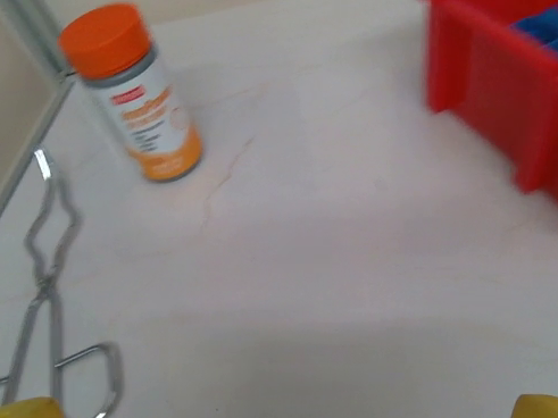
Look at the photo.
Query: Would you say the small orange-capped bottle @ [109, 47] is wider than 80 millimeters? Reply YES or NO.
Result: NO
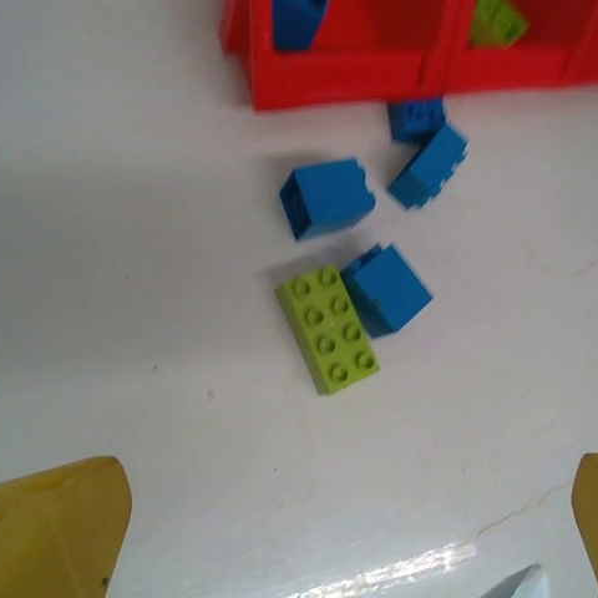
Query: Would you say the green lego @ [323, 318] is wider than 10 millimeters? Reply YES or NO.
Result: YES
